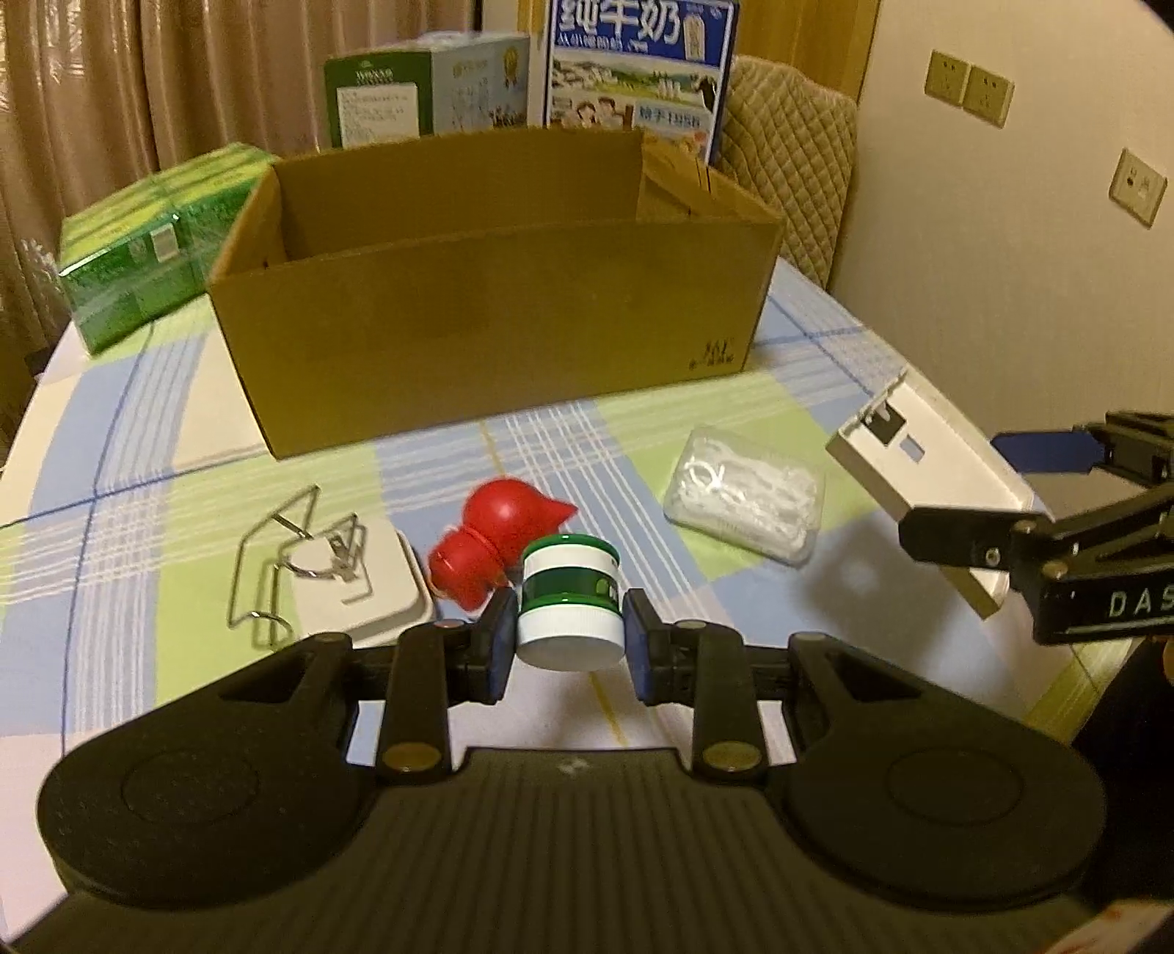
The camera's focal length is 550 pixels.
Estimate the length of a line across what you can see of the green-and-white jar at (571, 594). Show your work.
True size ≈ 3.9 cm
Opposite edges: (571, 533), (571, 671)
Apparent size = 671 − 533 = 138 px
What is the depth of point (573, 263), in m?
0.278
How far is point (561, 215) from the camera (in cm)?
46.9
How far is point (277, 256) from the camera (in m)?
0.353
